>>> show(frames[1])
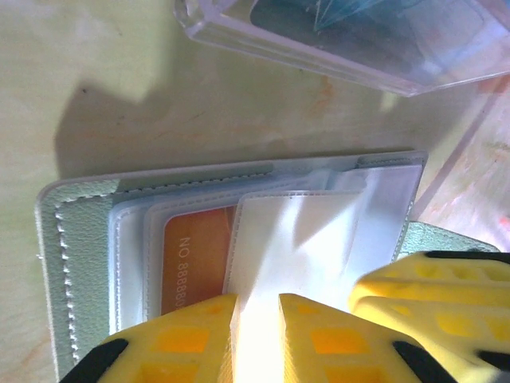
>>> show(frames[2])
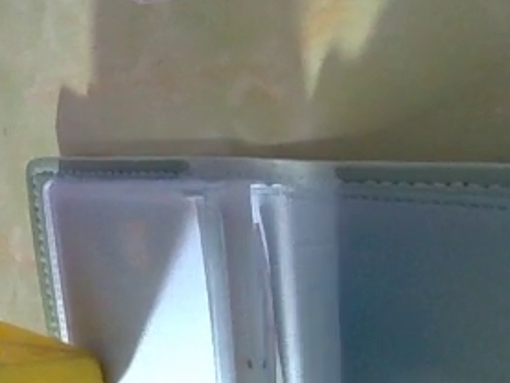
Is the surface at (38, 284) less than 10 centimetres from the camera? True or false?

false

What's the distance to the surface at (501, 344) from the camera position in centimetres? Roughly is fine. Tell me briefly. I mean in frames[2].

Depth: 11 centimetres.

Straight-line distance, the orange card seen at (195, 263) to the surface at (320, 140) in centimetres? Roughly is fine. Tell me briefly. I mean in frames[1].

Straight line: 6 centimetres.

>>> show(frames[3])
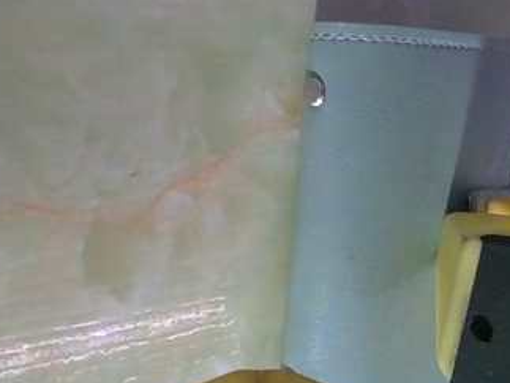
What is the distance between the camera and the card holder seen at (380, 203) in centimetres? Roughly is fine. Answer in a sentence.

The camera is 17 centimetres from the card holder seen at (380, 203).

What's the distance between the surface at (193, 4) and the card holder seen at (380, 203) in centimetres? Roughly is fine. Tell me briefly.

Best guess: 7 centimetres.

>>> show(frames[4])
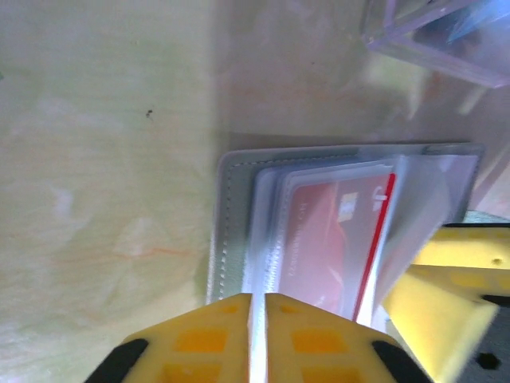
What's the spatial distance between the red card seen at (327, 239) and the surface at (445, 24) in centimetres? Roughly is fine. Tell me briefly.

Around 8 centimetres.

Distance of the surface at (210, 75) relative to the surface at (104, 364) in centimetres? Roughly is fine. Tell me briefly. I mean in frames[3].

Straight line: 7 centimetres.

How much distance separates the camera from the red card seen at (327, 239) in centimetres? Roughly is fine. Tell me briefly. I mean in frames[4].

Maybe 11 centimetres.

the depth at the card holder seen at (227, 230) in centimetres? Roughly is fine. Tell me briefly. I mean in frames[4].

Looks like 10 centimetres.

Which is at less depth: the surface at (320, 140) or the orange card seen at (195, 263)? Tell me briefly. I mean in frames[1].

Looks like the orange card seen at (195, 263).

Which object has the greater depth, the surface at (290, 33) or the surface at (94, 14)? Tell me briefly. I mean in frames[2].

The surface at (94, 14) is deeper.

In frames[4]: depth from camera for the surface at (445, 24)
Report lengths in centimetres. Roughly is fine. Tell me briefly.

The surface at (445, 24) sits about 10 centimetres away.

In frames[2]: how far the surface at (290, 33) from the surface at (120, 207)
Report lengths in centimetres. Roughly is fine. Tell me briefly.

My estimate is 5 centimetres.

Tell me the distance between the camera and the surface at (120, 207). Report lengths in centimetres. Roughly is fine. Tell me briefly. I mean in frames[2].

Approximately 16 centimetres.

